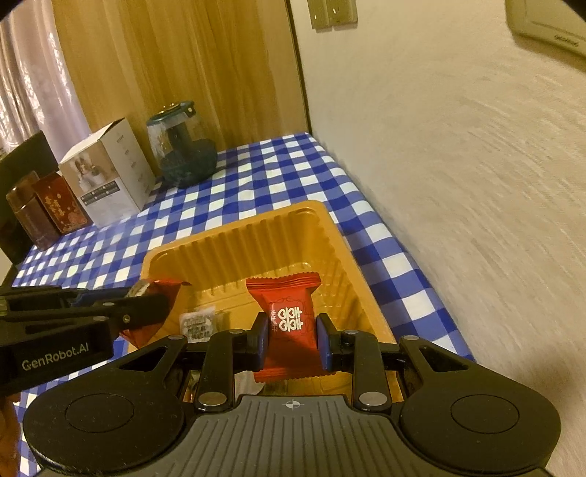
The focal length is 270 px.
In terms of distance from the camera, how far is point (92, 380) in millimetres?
52

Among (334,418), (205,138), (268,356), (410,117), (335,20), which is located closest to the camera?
(334,418)

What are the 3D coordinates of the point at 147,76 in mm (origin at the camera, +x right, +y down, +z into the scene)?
(-309, -381, 446)

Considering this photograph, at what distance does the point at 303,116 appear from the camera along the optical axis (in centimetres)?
59.9

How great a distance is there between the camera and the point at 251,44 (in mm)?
457

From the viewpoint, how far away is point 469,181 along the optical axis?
17.3cm

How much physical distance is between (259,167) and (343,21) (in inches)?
13.01

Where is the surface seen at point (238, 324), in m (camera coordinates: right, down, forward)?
(-0.055, 0.077, 0.285)

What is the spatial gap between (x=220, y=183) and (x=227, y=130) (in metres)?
0.17

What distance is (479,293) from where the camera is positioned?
191 millimetres

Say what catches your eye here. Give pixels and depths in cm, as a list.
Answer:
- red sachet (289, 315): 13.8 cm

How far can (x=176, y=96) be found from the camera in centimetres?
49.6

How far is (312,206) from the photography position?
29.8 cm

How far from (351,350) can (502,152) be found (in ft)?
0.51

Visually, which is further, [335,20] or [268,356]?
[335,20]

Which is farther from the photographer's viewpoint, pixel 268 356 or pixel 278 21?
pixel 278 21

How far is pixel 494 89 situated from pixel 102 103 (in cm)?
69.2

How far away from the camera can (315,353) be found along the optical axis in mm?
130
